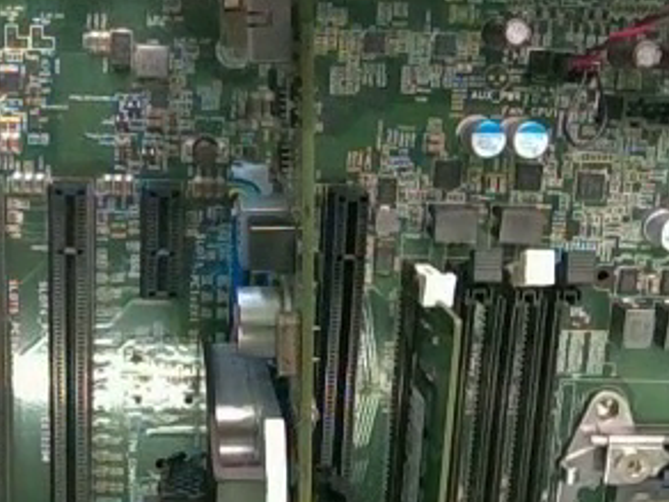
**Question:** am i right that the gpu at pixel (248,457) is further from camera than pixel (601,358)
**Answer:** Nope

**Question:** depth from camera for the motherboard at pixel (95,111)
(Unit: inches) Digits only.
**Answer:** 7.7

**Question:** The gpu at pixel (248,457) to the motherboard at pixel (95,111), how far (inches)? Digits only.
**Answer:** 3.9

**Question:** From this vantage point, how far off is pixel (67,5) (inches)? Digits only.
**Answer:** 7.4

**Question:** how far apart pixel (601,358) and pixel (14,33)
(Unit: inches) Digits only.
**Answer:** 6.1

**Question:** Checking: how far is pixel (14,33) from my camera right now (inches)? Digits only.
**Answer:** 7.4

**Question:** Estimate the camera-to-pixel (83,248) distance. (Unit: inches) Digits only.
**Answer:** 7.7

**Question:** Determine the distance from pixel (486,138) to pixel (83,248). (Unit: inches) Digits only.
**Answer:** 3.6

